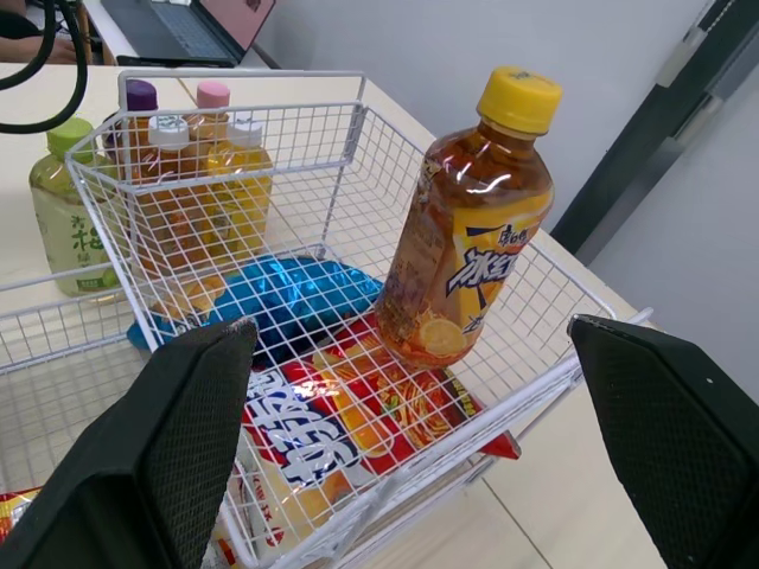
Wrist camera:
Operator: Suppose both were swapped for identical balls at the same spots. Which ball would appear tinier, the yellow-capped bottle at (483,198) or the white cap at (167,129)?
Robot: the white cap
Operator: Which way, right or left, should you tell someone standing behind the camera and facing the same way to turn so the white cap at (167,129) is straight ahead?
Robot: left
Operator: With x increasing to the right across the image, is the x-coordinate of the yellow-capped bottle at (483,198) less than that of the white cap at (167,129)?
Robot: no
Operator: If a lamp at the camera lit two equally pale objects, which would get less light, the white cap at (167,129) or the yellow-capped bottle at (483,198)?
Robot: the white cap
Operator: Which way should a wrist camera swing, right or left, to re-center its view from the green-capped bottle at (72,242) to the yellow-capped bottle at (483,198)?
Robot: right
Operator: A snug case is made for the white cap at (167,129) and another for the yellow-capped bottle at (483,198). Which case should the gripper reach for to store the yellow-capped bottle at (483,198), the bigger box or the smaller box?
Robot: the bigger box
